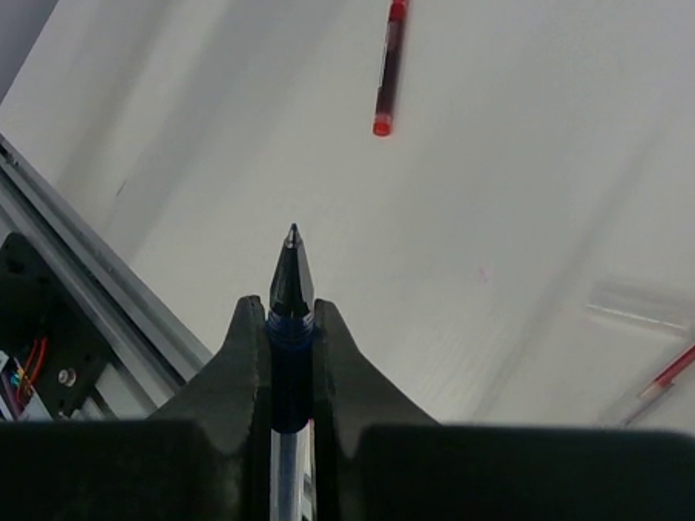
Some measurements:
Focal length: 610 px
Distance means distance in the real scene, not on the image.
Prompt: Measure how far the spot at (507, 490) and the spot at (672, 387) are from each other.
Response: 25.1 cm

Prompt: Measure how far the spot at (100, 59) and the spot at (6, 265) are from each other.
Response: 21.0 cm

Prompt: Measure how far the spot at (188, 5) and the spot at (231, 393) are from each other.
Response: 48.3 cm

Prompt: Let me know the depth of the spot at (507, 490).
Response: 3.3 cm

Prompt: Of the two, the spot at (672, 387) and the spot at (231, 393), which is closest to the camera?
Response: the spot at (231, 393)

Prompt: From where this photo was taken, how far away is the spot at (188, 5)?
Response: 49.3 cm

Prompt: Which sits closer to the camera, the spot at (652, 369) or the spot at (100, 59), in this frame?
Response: the spot at (652, 369)

